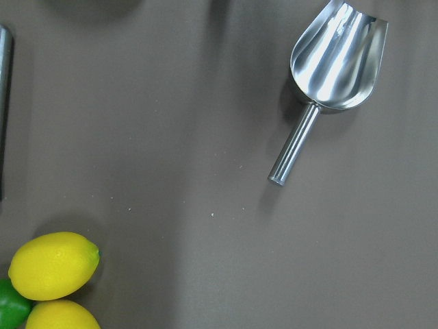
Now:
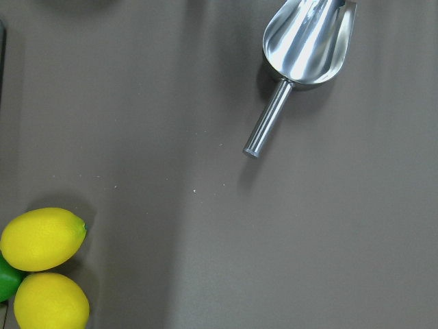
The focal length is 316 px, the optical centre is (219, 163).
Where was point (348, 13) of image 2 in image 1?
[378, 32]
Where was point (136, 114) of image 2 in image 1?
[152, 132]
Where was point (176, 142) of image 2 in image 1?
[194, 163]
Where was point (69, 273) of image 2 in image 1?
[81, 300]
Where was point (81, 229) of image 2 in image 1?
[94, 256]
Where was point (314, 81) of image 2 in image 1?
[342, 104]
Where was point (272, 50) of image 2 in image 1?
[298, 70]
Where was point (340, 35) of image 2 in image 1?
[370, 55]
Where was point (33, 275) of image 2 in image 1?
[45, 303]
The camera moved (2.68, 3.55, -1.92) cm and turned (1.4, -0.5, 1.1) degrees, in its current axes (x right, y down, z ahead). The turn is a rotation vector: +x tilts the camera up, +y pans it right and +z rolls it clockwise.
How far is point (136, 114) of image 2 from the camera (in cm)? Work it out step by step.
Match in image 1: (152, 132)
Lens distortion: small
Without the rotation = (152, 132) rotated by (-1.4, 0.5, -1.1) degrees = (155, 141)
Shift in y = 141 - 114 = 27 px
Pixels from centre = 141 - 163 = -22 px
Depth = (focal length · move down - pixels from centre · move ahead) / shift = (316 · 3.55 - (-22) · (-1.92)) / 27 = (1121.8 - 42.24) / 27 = 1079.56 / 27 = 40.0 cm
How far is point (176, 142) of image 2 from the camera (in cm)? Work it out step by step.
Match in image 1: (194, 163)
Lens distortion: small
Without the rotation = (194, 163) rotated by (-1.4, 0.5, -1.1) degrees = (197, 171)
Shift in y = 171 - 142 = 29 px
Pixels from centre = 171 - 163 = 8 px
Depth = (focal length · move down - pixels from centre · move ahead) / shift = (316 · 3.55 - 8 · (-1.92)) / 29 = (1121.8 - (-15.36)) / 29 = 1137.16 / 29 = 39.2 cm
